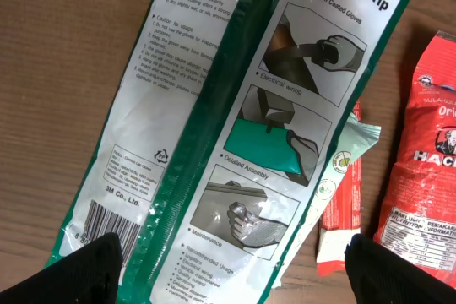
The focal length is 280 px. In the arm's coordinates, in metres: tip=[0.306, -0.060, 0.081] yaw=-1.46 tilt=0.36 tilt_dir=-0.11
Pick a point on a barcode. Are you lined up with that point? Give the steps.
Barcode: at (105, 222)
Spot straight below the gripper: (221, 202)
Offset right in the image: about -0.069 m
Offset up in the image: about -0.016 m
Image right, in the arm's axes = (cos(yaw), sin(yaw)) = (cos(-1.46), sin(-1.46)) = (0.111, -0.994)
Image up, in the arm's axes = (-sin(yaw), cos(yaw)) = (0.994, 0.111)
Move = offset right * image right + offset up * image up = -0.069 * (0.111, -0.994) + (-0.016) * (0.994, 0.111) = (-0.024, 0.067) m
Target = tip + move = (0.306, -0.060) + (-0.024, 0.067) = (0.282, 0.007) m
Distance to move = sqrt((-0.024)^2 + 0.067^2) = 0.071 m
Lined up (within 0.02 m)? 0.071 >= 0.02, so no
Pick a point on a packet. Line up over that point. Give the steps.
Packet: at (191, 181)
Spot straight below the gripper: (221, 202)
Offset right in the image: about -0.017 m
Offset up in the image: about 0.011 m
Image right, in the arm's axes = (cos(yaw), sin(yaw)) = (cos(-1.46), sin(-1.46)) = (0.111, -0.994)
Image up, in the arm's axes = (-sin(yaw), cos(yaw)) = (0.994, 0.111)
Move = offset right * image right + offset up * image up = -0.017 * (0.111, -0.994) + 0.011 * (0.994, 0.111) = (0.009, 0.018) m
Target = tip + move = (0.306, -0.060) + (0.009, 0.018) = (0.315, -0.042) m
Distance to move = sqrt(0.009^2 + 0.018^2) = 0.02012 m
Lined up before the move (within 0.02 m)? 0.02012 >= 0.02, so no
